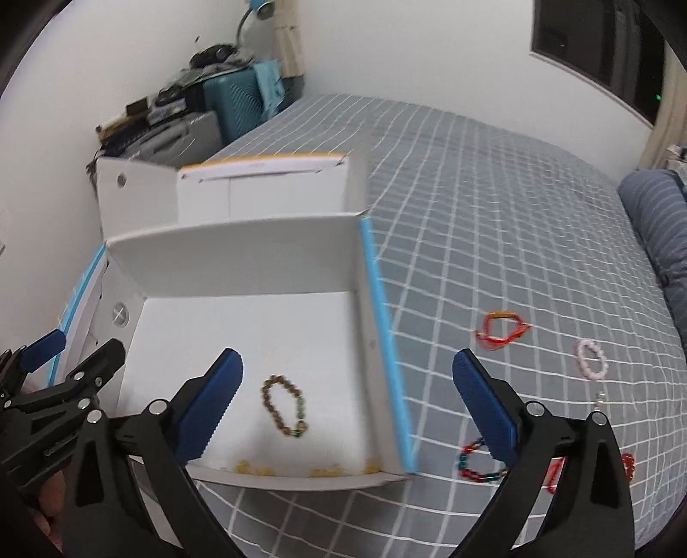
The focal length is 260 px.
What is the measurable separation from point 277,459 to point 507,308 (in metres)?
0.34

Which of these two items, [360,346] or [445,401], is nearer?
[445,401]

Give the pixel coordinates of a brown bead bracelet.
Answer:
(284, 406)

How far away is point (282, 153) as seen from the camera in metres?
0.67

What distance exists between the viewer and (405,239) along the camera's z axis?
16.20 inches

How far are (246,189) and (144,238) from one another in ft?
0.78

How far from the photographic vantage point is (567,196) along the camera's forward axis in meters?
0.59

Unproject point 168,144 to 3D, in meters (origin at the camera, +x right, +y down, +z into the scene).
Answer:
(-0.530, -0.394, 0.563)

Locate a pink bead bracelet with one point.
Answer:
[591,359]

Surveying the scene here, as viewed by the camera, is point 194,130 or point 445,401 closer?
point 445,401

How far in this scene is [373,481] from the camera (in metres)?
0.11

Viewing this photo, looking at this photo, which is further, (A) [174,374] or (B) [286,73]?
(B) [286,73]

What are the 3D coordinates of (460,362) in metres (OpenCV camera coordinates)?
(0.046, 0.034, 0.098)

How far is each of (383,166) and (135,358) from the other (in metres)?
0.64

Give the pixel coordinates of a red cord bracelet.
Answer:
[503, 329]

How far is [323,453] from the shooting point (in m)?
0.21

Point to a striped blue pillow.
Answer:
[657, 219]

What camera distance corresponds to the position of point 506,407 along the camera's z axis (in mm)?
65

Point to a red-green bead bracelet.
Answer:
(475, 466)

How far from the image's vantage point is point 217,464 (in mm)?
189

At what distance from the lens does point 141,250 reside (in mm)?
244

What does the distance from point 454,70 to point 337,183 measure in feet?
2.71
